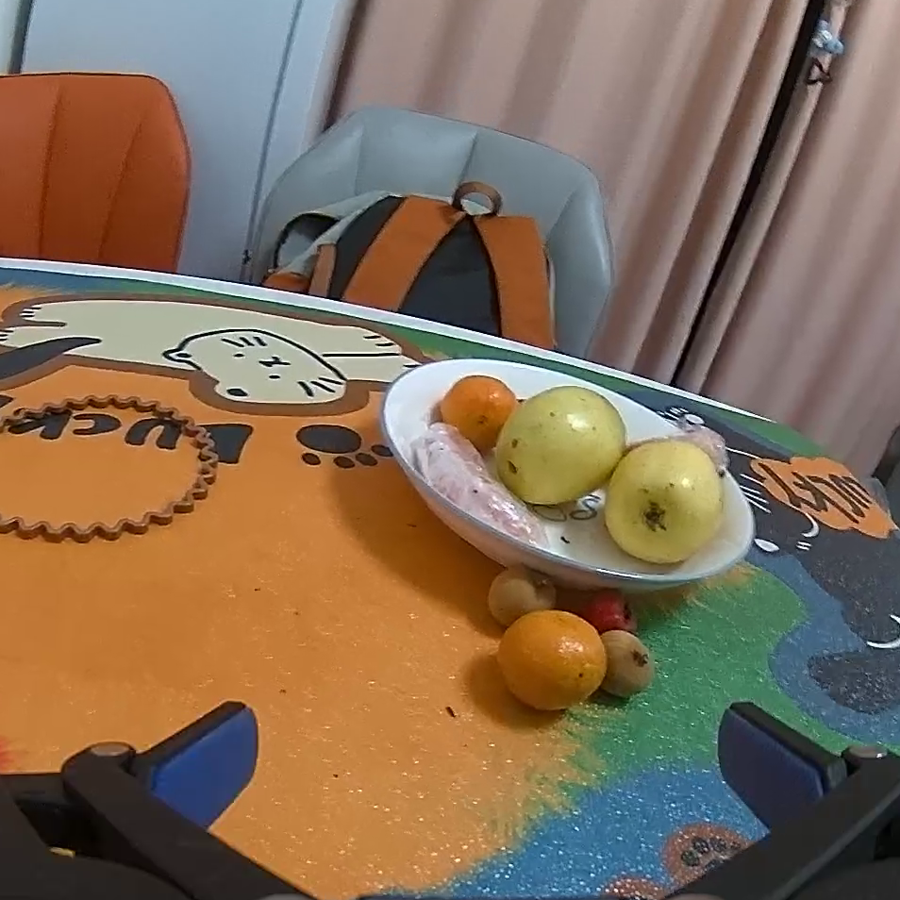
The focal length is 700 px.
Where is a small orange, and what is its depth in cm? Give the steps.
Pixel: (553, 659)
Edges: (505, 681), (598, 635)
Size in pixels = √((598 − 505)² + (681 − 635)²) = 104 px
Actual size ≈ 3.9 cm
Distance from the camera = focal length × actual size / size in pixels = 700 × 3.9 / 104 = 26.2 cm
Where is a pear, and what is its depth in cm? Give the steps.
Pixel: (663, 510)
Edges: (606, 501), (722, 501)
Size in pixels = 722 − 606 = 116 px
Actual size ≈ 5.7 cm
Distance from the camera = focal length × actual size / size in pixels = 700 × 5.7 / 116 = 34.4 cm
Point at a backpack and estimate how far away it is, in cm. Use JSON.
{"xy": [432, 258], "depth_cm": 78.6}
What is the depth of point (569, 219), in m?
0.857
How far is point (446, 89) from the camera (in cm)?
131.7
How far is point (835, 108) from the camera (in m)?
1.305
